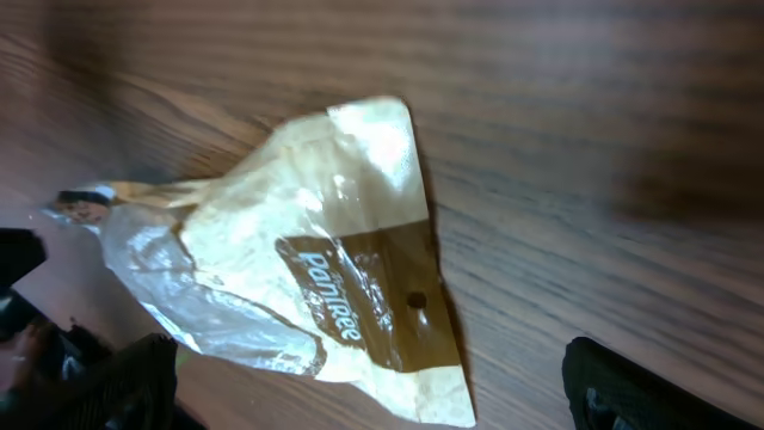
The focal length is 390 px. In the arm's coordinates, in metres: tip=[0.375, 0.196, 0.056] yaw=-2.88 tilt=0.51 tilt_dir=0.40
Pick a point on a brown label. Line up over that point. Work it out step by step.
Brown label: at (364, 274)
Going straight down, the gripper lands at: (460, 238)
Offset right in the picture: about -0.030 m
Offset up in the picture: about -0.016 m
Picture right, in the arm's axes = (cos(yaw), sin(yaw)) = (cos(-2.88), sin(-2.88)) = (-0.966, -0.259)
Picture up, in the arm's axes = (-sin(yaw), cos(yaw)) = (0.259, -0.966)
Move = offset right * picture right + offset up * picture up = -0.030 * (-0.966, -0.259) + (-0.016) * (0.259, -0.966) = (0.025, 0.023) m
Target = tip + move = (0.375, 0.196) + (0.025, 0.023) = (0.400, 0.219) m
Distance to move = sqrt(0.025^2 + 0.023^2) = 0.034 m
Lined up before the move (within 0.02 m)? 0.034 >= 0.02, so no
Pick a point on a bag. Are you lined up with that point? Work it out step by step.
Bag: at (271, 257)
Going straight down, the gripper lands at: (460, 238)
Offset right in the picture: about -0.071 m
Offset up in the picture: about -0.017 m
Picture right, in the arm's axes = (cos(yaw), sin(yaw)) = (cos(-2.88), sin(-2.88)) = (-0.966, -0.259)
Picture up, in the arm's axes = (-sin(yaw), cos(yaw)) = (0.259, -0.966)
Move = offset right * picture right + offset up * picture up = -0.071 * (-0.966, -0.259) + (-0.017) * (0.259, -0.966) = (0.064, 0.035) m
Target = tip + move = (0.375, 0.196) + (0.064, 0.035) = (0.439, 0.231) m
Distance to move = sqrt(0.064^2 + 0.035^2) = 0.073 m
Lined up (within 0.02 m)? 0.073 >= 0.02, so no
